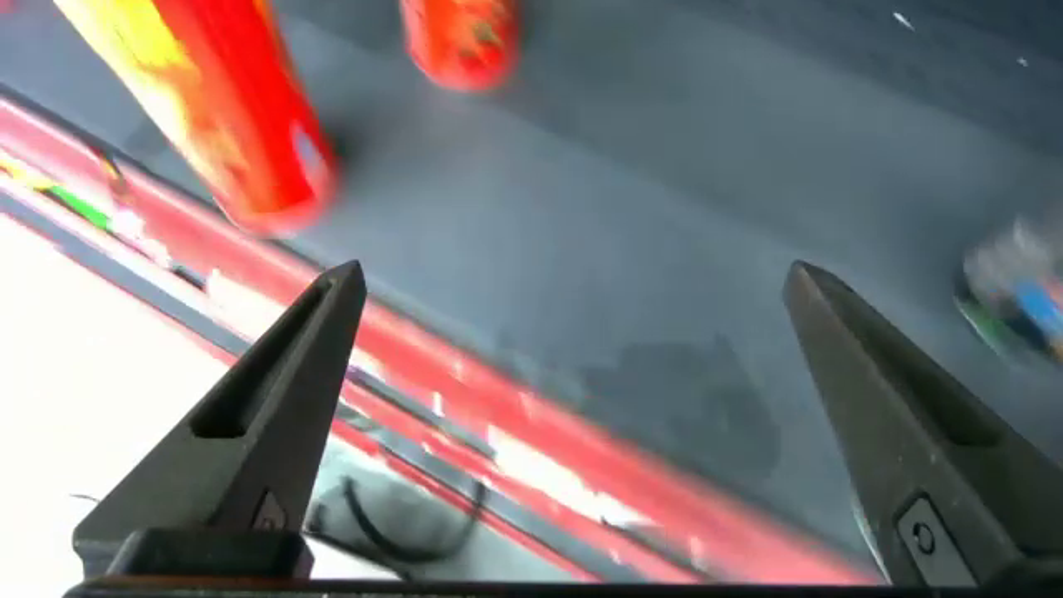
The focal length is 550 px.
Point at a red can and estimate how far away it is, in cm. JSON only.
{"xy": [193, 52], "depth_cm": 19.5}
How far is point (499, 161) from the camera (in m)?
0.32
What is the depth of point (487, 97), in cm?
33.7
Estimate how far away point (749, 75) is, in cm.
36.1
